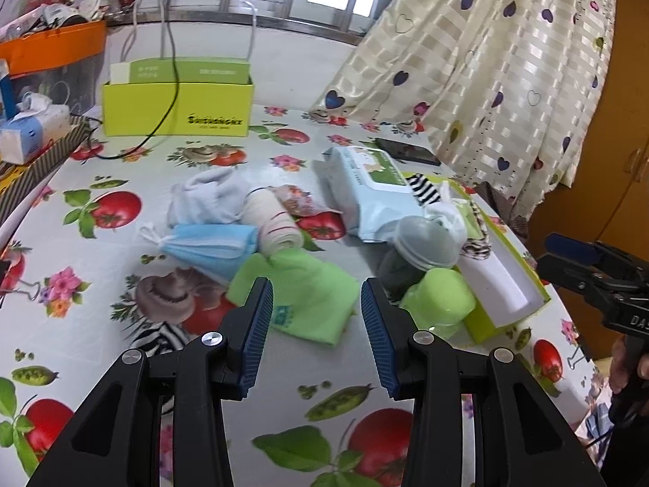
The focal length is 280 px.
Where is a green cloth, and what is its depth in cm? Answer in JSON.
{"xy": [315, 295], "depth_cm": 23.2}
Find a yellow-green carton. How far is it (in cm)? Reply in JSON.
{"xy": [204, 109], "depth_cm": 41.4}
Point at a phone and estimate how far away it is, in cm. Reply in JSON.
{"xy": [402, 151], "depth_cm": 57.8}
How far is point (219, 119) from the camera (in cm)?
43.4
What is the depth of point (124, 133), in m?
0.385
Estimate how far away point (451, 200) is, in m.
0.399
